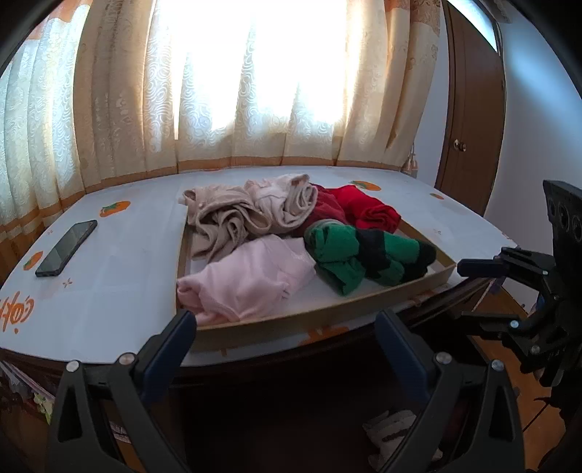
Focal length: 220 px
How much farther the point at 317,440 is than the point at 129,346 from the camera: 7cm.
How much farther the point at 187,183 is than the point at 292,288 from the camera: 29cm.
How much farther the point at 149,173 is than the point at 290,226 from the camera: 30cm.
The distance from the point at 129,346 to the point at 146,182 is 52cm.
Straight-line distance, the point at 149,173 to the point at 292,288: 58cm.
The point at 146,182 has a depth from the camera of 51cm.
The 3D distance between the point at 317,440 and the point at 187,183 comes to 58cm.
